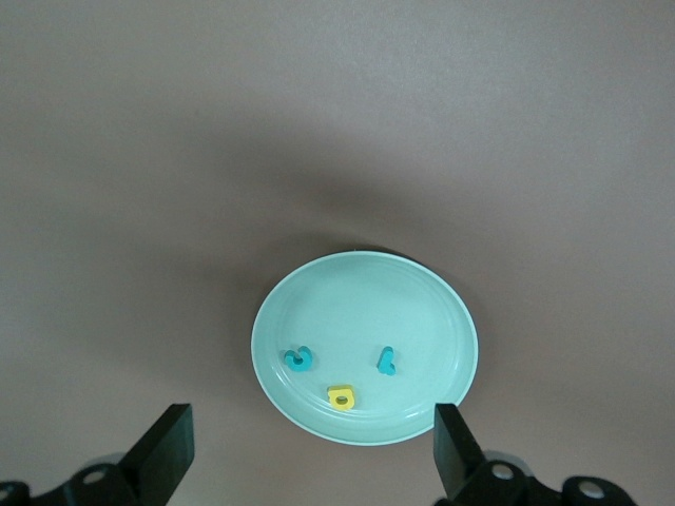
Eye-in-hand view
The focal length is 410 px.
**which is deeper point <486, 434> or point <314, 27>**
Point <486, 434>

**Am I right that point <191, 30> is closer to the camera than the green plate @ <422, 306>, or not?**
Yes

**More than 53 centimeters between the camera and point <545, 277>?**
No

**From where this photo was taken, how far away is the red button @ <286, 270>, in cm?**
I don't see any red button in this image.

